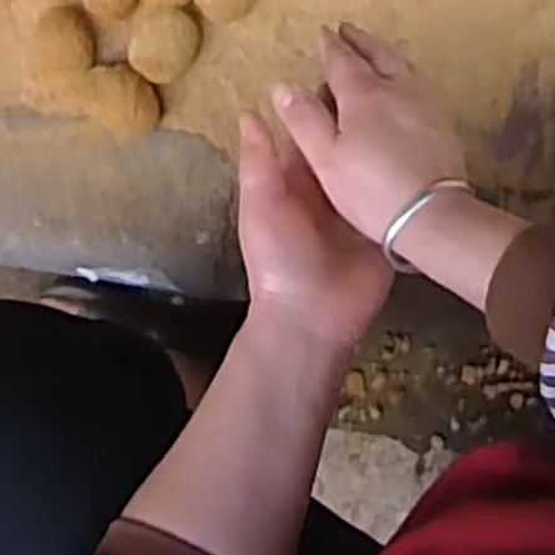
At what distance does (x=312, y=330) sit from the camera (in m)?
0.476

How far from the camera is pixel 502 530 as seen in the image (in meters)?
0.405

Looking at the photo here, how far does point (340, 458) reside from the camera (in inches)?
35.87

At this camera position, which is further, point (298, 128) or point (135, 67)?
point (135, 67)

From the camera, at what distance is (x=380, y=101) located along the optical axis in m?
0.484

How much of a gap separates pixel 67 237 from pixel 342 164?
0.427 meters

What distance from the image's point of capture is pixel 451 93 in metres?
0.786

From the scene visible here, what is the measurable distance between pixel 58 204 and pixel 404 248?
454mm

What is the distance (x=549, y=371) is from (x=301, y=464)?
13.1 cm

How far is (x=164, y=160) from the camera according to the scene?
0.824m

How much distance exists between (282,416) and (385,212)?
109 millimetres

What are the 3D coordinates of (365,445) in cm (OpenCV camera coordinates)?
(8.3, 15.8, 91.0)

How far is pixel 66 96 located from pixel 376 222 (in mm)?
466

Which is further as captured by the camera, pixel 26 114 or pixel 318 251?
pixel 26 114

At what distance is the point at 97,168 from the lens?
32.97 inches

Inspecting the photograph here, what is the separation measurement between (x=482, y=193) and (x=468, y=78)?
9.4 cm

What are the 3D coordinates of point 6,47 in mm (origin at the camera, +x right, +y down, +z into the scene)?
(-229, -197, 864)

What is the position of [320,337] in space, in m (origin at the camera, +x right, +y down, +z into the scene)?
(0.022, 0.029, 0.478)

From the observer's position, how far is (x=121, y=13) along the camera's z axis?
0.808m

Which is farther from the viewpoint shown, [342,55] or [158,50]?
[158,50]

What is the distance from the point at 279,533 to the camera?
0.459 m
